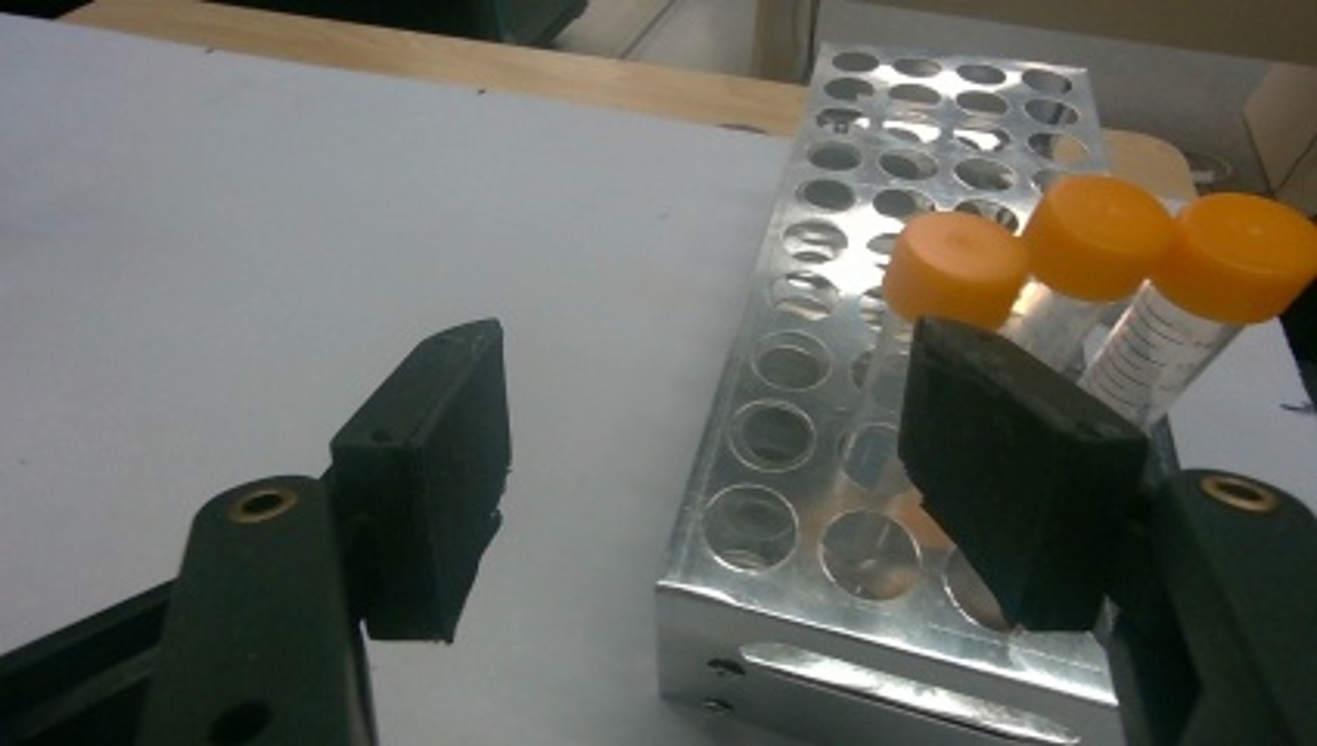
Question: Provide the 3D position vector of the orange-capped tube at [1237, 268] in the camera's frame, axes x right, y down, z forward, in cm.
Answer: (8.9, -1.6, 10.3)

